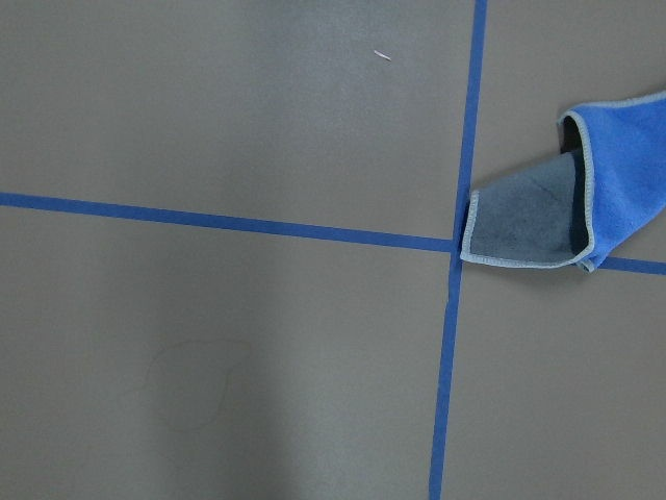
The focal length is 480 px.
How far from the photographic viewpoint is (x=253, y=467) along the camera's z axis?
369 mm

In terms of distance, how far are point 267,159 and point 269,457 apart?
0.231 m

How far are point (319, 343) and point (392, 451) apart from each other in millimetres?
101

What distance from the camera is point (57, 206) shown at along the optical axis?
0.371 metres

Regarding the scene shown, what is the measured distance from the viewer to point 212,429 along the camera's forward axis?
369 millimetres

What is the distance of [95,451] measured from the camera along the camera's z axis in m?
0.364

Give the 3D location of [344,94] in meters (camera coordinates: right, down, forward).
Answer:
(0.009, -0.123, 0.383)

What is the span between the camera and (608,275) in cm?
38.8

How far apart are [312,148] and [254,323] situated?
145 millimetres

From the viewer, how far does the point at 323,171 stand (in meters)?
0.380

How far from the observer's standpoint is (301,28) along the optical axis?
0.384 m

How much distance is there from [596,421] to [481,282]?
14.3 cm

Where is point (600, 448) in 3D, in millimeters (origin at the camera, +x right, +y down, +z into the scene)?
(211, 158, 380)

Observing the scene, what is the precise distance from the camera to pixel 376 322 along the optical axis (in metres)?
0.377

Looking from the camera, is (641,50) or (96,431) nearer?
(96,431)

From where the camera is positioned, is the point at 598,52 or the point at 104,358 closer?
the point at 104,358

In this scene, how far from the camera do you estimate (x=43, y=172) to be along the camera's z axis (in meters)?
0.372

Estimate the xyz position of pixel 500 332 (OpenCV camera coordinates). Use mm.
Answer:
(131, 67, 381)

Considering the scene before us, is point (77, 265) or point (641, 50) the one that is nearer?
point (77, 265)

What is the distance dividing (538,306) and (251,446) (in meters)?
0.250

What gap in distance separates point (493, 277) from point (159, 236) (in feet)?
0.868
